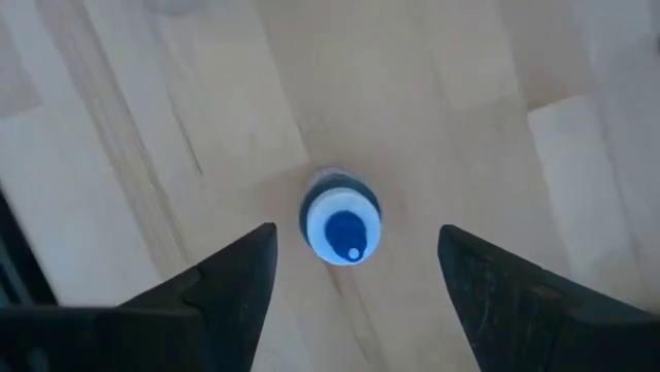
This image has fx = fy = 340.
What's the depth to the blue-capped bottle at (341, 229)? 12.5 centimetres.
Tell me the distance from the viewpoint to point (514, 312). Somewhere near 7.0 centimetres.
The blue-capped bottle at (341, 229) to point (428, 97), how far? 12.7 centimetres or so.
Depth reading at point (493, 107)? Close to 21.4 centimetres.
How far does the camera sit from point (64, 235)? I'd say 22.0 centimetres.
